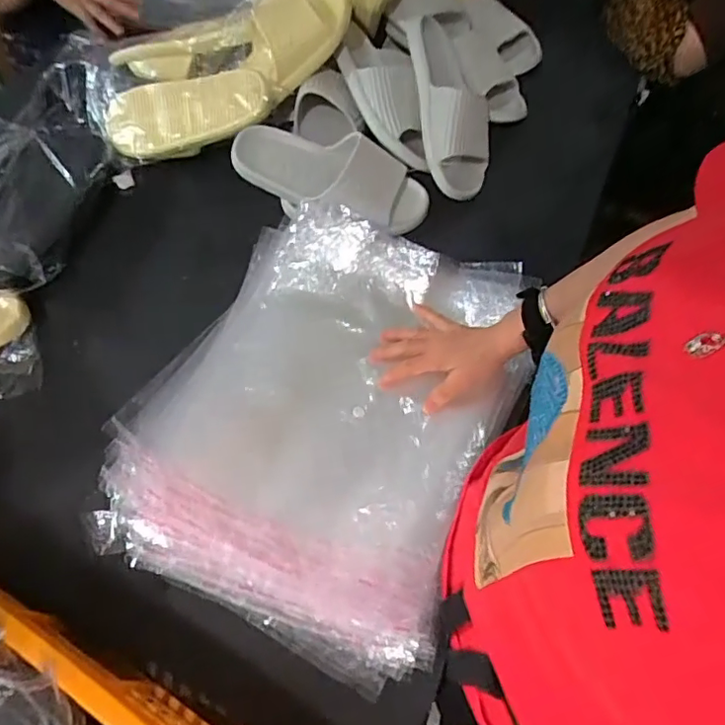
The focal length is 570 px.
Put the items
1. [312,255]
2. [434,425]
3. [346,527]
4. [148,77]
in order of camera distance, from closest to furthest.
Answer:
[346,527] → [434,425] → [312,255] → [148,77]

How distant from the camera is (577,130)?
2.863ft

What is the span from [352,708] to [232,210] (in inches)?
23.68

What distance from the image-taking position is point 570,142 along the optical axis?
0.871 meters

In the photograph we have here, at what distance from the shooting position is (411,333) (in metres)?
0.647

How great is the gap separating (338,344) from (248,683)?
0.394 meters

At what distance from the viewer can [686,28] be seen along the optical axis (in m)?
0.848

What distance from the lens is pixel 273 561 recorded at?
52.4cm

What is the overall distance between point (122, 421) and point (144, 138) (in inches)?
17.81

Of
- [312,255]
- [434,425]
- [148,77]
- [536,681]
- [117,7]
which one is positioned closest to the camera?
[536,681]

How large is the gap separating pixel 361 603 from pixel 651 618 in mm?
332

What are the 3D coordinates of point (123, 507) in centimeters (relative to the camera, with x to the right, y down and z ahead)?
(-23.7, 14.4, 56.2)

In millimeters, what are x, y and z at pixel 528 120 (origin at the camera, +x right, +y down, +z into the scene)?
(246, -358, 838)

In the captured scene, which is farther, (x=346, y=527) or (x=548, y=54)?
(x=548, y=54)

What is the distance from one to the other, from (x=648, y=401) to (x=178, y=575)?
489 millimetres

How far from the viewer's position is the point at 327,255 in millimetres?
676

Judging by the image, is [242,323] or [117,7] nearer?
[242,323]

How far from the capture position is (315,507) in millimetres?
559

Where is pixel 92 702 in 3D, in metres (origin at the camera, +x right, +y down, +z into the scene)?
(-0.199, 0.250, 0.417)

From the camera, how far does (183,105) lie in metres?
0.783

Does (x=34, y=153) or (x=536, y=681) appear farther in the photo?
(x=34, y=153)

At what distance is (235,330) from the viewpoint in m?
0.644

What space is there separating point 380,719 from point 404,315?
41.8 cm
